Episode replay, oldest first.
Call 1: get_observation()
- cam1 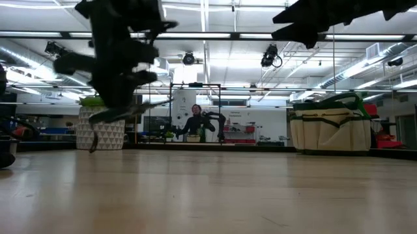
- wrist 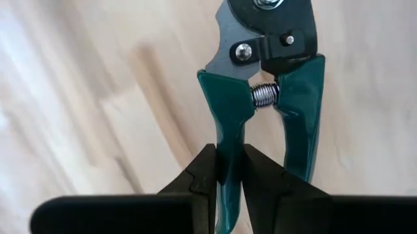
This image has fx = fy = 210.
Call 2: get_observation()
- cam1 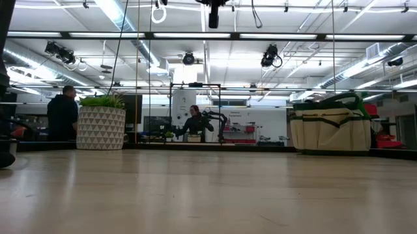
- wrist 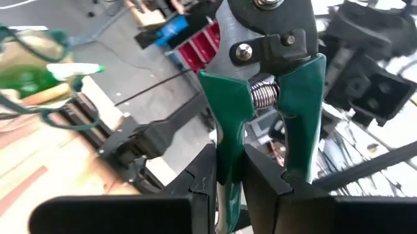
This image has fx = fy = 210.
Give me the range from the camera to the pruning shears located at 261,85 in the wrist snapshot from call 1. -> It's 88 mm away.
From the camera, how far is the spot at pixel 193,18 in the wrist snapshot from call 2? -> Looks like 3697 mm.
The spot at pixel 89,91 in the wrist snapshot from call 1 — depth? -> Roughly 183 mm from the viewpoint.
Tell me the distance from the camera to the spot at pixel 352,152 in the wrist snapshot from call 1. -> It's roughly 161 mm from the lens.
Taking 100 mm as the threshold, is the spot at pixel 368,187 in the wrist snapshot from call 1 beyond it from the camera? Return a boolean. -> true
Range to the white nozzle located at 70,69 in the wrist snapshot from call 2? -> 371 mm.
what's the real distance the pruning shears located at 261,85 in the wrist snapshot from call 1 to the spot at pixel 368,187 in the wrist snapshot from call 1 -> Close to 146 mm.
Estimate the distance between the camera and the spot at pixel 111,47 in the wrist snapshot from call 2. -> About 2557 mm.
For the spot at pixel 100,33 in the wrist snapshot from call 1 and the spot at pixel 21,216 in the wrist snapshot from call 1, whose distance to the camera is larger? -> It would be the spot at pixel 21,216 in the wrist snapshot from call 1.
